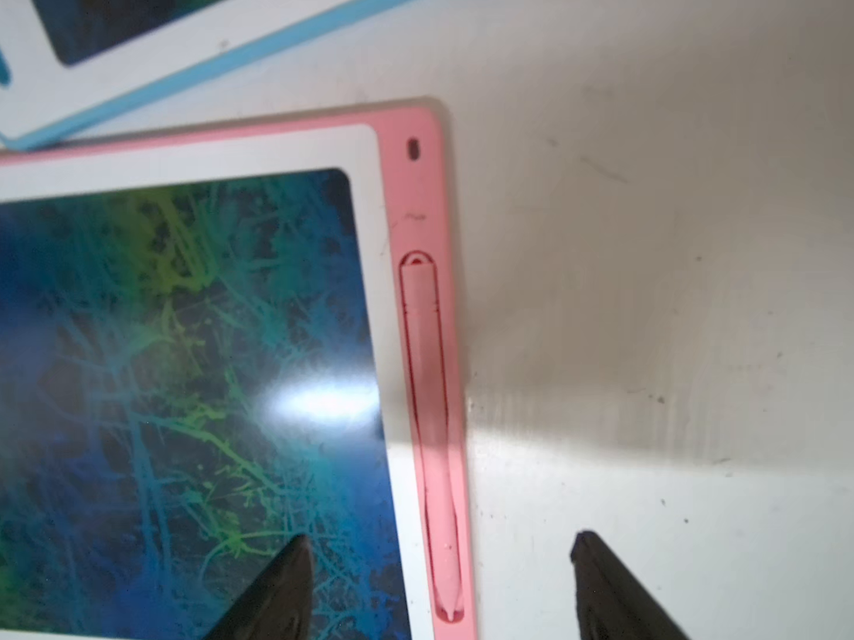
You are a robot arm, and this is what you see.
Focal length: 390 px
The horizontal and vertical correction to target the back blue-framed tablet seen at (68, 56) is 0.093 metres left and 0.103 metres up.
To aim the arm at the pink-framed writing tablet seen at (162, 320), jog it 0.082 metres left and 0.039 metres up.
Aiming the tool tip at the pink stylus seen at (416, 269) without moving forward requires 0.005 metres left and 0.056 metres up.
